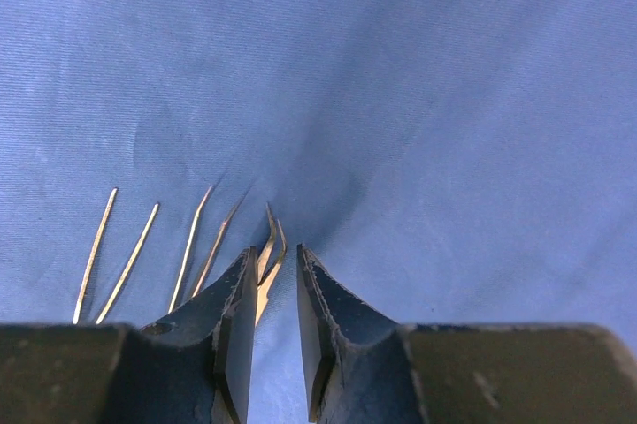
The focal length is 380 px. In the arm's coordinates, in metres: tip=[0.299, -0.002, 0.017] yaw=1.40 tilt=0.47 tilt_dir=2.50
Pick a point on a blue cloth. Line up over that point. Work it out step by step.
Blue cloth: pixel (434, 127)
Spot straight below the gripper: (272, 247)
Error right in the picture ≈ 0.062 m
Error up in the picture ≈ 0.046 m
Picture right, in the arm's axes = (cos(yaw), sin(yaw)) = (cos(1.40), sin(1.40)) = (0.170, 0.985)
Picture up, in the arm's axes = (-sin(yaw), cos(yaw)) = (-0.985, 0.170)
Move = error right * picture right + error up * picture up = 0.062 * (0.170, 0.985) + 0.046 * (-0.985, 0.170) = (-0.035, 0.069) m
Goal = tip + move = (0.299, -0.002) + (-0.035, 0.069) = (0.264, 0.067) m
Length of the move = sqrt((-0.035)^2 + 0.069^2) = 0.077 m
Lined up before the move (within 0.02 m)? 0.077 >= 0.02, so no
